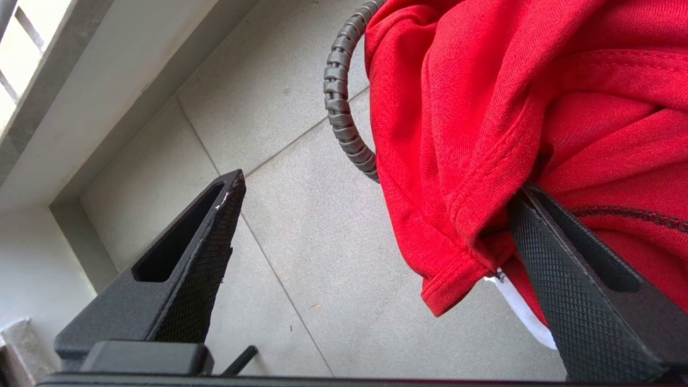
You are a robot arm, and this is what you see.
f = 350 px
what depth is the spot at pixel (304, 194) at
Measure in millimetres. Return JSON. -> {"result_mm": 711}
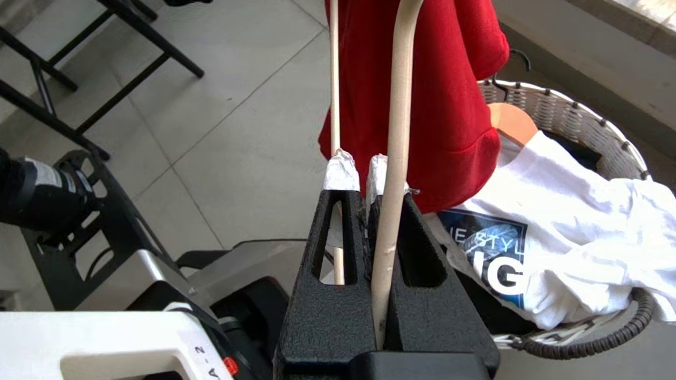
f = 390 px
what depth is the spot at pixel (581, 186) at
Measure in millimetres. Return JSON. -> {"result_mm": 477}
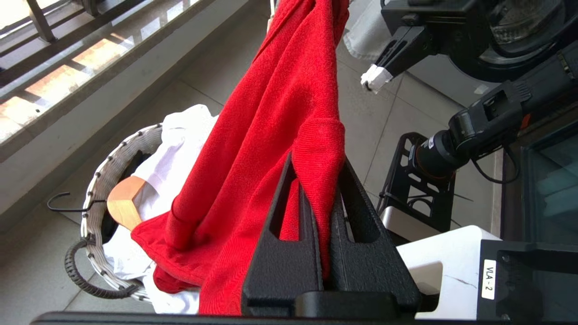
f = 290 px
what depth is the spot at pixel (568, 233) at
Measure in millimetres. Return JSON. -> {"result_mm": 1223}
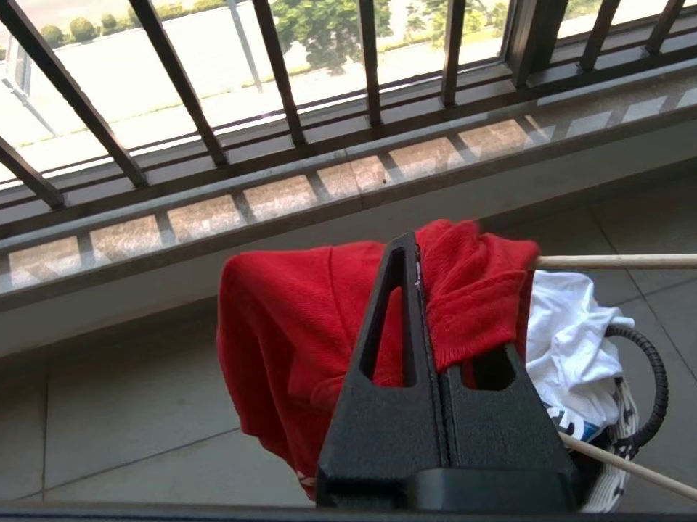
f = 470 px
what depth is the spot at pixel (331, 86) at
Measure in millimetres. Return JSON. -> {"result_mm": 771}
